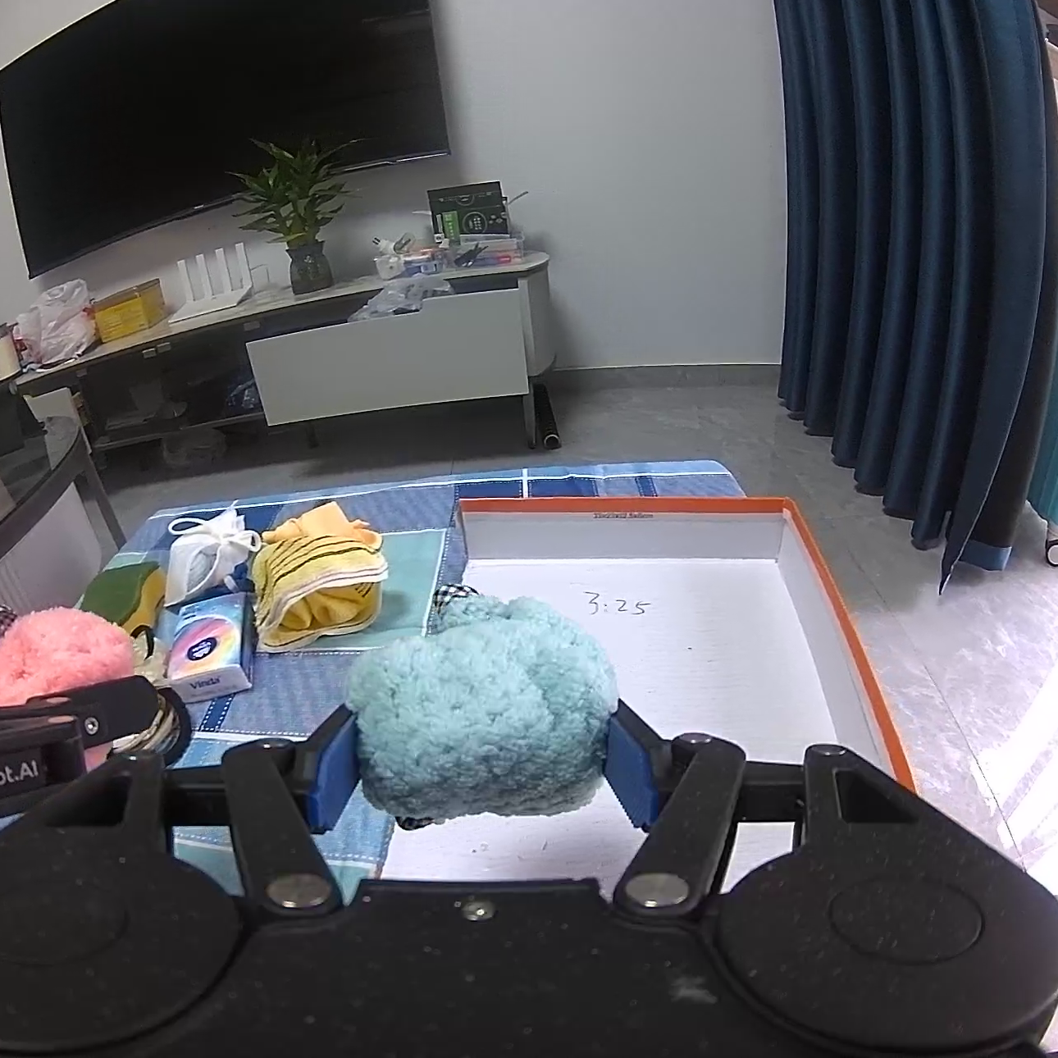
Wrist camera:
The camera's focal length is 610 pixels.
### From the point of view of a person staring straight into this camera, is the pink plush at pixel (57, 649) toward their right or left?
Right.

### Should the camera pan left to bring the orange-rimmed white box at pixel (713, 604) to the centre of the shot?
No.

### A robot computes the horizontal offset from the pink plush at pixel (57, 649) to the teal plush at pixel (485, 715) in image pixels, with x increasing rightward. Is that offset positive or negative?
Positive.

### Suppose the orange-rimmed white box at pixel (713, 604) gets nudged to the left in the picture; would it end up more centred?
Yes.

